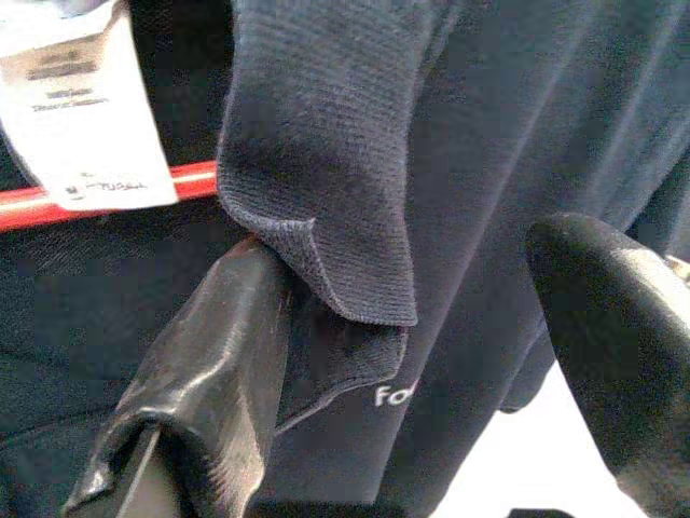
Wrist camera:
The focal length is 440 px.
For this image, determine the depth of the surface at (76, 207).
About 9.7 cm.
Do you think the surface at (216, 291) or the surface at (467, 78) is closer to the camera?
The surface at (216, 291).
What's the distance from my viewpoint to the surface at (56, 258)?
About 10.6 cm.
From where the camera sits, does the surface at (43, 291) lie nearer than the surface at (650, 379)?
No.
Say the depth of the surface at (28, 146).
About 8.8 cm.
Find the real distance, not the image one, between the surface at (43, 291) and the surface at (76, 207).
About 2.4 cm.
